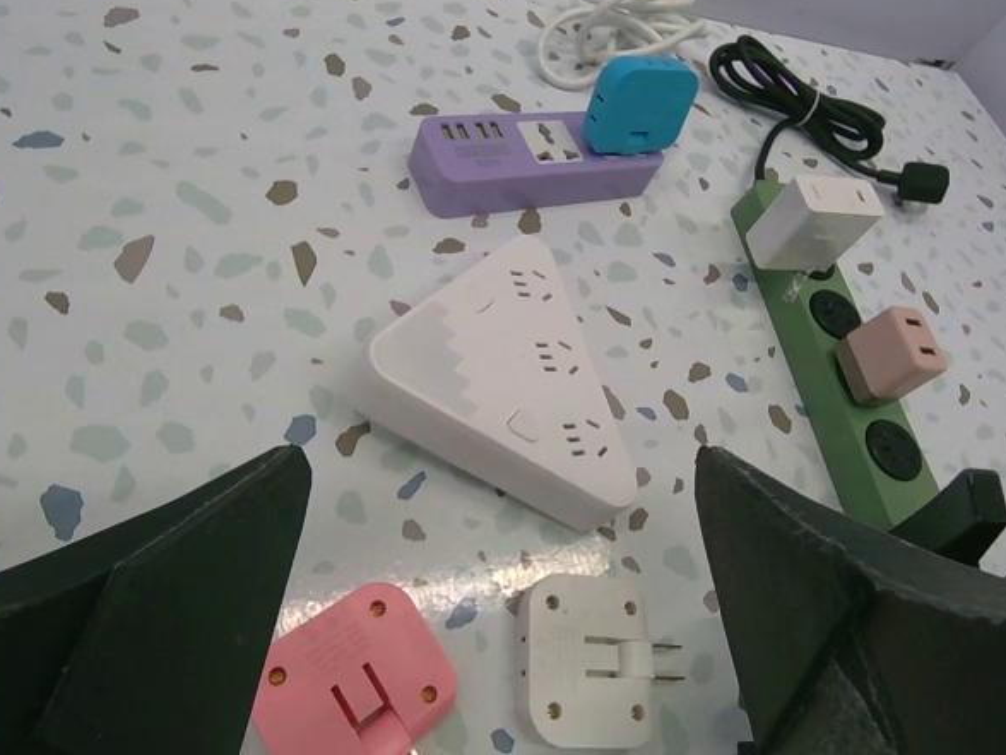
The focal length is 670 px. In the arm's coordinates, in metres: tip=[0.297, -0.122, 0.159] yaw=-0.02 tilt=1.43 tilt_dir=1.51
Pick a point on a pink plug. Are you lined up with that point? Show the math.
Pink plug: at (355, 687)
Going straight down, the gripper lands at: (396, 595)
Error right in the image ≈ -0.011 m
Error up in the image ≈ -0.032 m
Image right, in the arm's axes = (cos(yaw), sin(yaw)) = (cos(-0.02), sin(-0.02)) = (1.000, -0.020)
Image up, in the arm's axes = (-sin(yaw), cos(yaw)) = (0.020, 1.000)
Move = error right × image right + error up × image up = -0.011 × (1.000, -0.020) + (-0.032) × (0.020, 1.000) = (-0.012, -0.032) m
New position = tip + move = (0.297, -0.122) + (-0.012, -0.032) = (0.285, -0.154) m
Length of the move = √((-0.012)² + (-0.032)²) = 0.034 m
Lined up (within 0.02 m)? 0.034 ≥ 0.02, so no
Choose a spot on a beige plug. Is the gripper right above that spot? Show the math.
Beige plug: at (890, 353)
Going straight down, the gripper lands at: (396, 595)
Error right in the image ≈ 0.239 m
Error up in the image ≈ 0.132 m
Image right, in the arm's axes = (cos(yaw), sin(yaw)) = (cos(-0.02), sin(-0.02)) = (1.000, -0.020)
Image up, in the arm's axes = (-sin(yaw), cos(yaw)) = (0.020, 1.000)
Move = error right × image right + error up × image up = 0.239 × (1.000, -0.020) + 0.132 × (0.020, 1.000) = (0.242, 0.127) m
New position = tip + move = (0.297, -0.122) + (0.242, 0.127) = (0.539, 0.005) m
Length of the move = √(0.242² + 0.127²) = 0.273 m
Lined up (within 0.02 m)? 0.273 ≥ 0.02, so no
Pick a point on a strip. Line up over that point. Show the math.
Strip: at (500, 372)
Going straight down, the gripper lands at: (396, 595)
Error right in the image ≈ 0.030 m
Error up in the image ≈ 0.092 m
Image right, in the arm's axes = (cos(yaw), sin(yaw)) = (cos(-0.02), sin(-0.02)) = (1.000, -0.020)
Image up, in the arm's axes = (-sin(yaw), cos(yaw)) = (0.020, 1.000)
Move = error right × image right + error up × image up = 0.030 × (1.000, -0.020) + 0.092 × (0.020, 1.000) = (0.032, 0.091) m
New position = tip + move = (0.297, -0.122) + (0.032, 0.091) = (0.329, -0.031) m
Length of the move = √(0.032² + 0.091²) = 0.096 m
Lined up before the move (within 0.02 m)? 0.096 ≥ 0.02, so no
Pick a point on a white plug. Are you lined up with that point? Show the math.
White plug: at (591, 661)
Going straight down, the gripper lands at: (396, 595)
Error right in the image ≈ 0.080 m
Error up in the image ≈ -0.018 m
Image right, in the arm's axes = (cos(yaw), sin(yaw)) = (cos(-0.02), sin(-0.02)) = (1.000, -0.020)
Image up, in the arm's axes = (-sin(yaw), cos(yaw)) = (0.020, 1.000)
Move = error right × image right + error up × image up = 0.080 × (1.000, -0.020) + (-0.018) × (0.020, 1.000) = (0.080, -0.020) m
New position = tip + move = (0.297, -0.122) + (0.080, -0.020) = (0.377, -0.142) m
Length of the move = √(0.080² + (-0.020)²) = 0.082 m
Lined up (within 0.02 m)? 0.082 ≥ 0.02, so no
